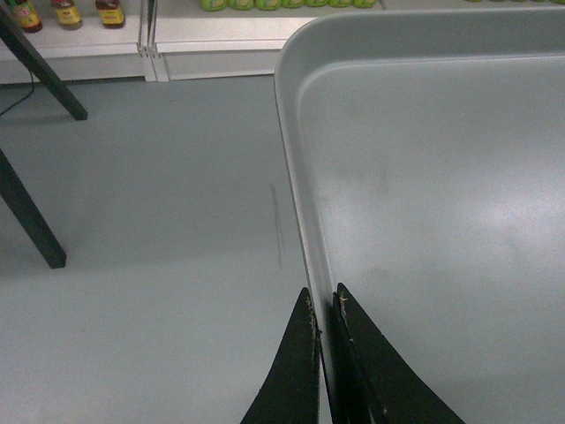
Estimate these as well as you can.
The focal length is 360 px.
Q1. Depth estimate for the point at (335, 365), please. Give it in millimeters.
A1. 86 mm

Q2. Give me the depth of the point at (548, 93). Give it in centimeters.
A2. 15 cm

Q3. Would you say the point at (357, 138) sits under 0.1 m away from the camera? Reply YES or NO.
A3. NO

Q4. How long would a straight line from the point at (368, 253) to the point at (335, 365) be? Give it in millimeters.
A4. 37 mm

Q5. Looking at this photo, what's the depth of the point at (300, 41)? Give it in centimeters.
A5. 13 cm

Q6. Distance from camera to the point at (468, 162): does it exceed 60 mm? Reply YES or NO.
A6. YES

